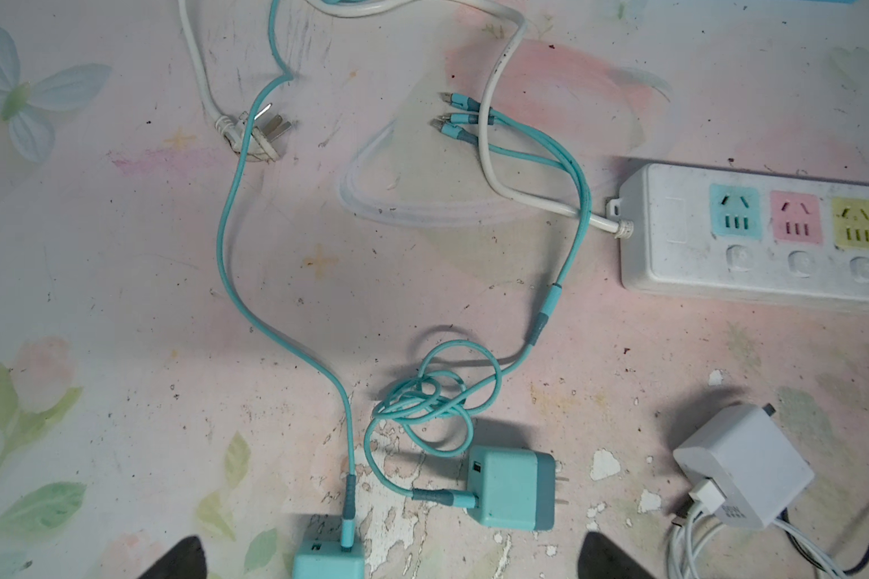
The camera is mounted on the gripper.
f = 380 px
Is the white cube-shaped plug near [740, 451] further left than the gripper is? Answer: nope
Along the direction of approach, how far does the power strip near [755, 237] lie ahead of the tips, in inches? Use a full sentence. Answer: The approach depth from the fingertips to the power strip near [755, 237] is about 7.1 inches.
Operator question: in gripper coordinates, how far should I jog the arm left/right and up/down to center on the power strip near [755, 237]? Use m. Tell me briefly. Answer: You'd move 0.235 meters to the right and 0.025 meters up.
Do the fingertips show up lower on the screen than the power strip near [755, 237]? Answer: Yep.
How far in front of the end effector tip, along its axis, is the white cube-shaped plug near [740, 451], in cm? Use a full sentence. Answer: Along the tool axis, the white cube-shaped plug near [740, 451] sits beyond the tool tip by 10.5 centimeters.
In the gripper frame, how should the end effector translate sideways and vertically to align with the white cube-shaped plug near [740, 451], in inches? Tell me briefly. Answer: Go 8.1 inches to the right and 2.9 inches down.
